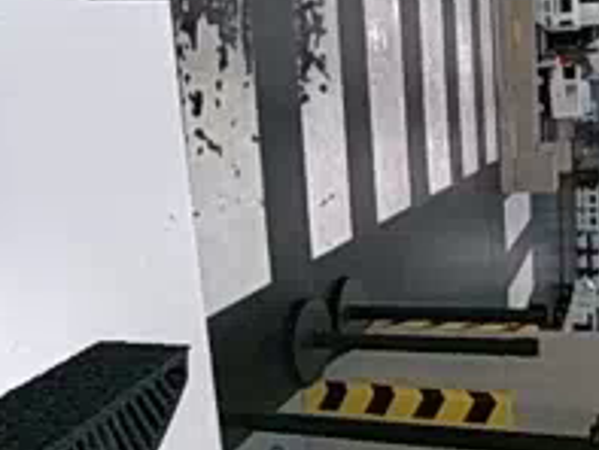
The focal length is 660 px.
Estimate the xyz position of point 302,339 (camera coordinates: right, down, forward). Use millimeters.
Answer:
(23, 417, 2524)

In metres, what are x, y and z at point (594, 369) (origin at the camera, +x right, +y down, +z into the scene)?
(1.141, 0.570, 2.455)

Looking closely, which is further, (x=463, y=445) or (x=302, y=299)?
(x=302, y=299)

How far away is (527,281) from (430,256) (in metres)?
4.29

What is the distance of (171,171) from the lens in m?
0.69

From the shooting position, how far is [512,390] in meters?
2.37

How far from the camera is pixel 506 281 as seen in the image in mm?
6607

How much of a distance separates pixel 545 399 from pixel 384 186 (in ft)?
4.75

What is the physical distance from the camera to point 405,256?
370.1 cm

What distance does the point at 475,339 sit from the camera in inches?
90.15

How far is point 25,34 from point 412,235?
3.39 meters

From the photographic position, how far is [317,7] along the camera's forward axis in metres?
2.69

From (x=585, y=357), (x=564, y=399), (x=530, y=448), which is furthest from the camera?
(x=585, y=357)

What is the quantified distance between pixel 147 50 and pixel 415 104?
333.7 cm

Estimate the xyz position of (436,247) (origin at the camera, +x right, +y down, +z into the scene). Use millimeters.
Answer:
(893, 151, 4256)

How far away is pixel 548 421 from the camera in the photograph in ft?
7.31

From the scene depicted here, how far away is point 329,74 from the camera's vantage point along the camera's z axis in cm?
279.9

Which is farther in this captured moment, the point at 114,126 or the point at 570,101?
the point at 570,101

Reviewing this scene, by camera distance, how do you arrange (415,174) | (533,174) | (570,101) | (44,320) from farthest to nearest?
(570,101) → (533,174) → (415,174) → (44,320)

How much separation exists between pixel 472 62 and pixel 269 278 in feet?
11.84

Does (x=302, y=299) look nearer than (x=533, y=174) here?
Yes

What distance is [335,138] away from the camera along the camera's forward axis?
2.87 meters

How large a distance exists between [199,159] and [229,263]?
1.155 feet
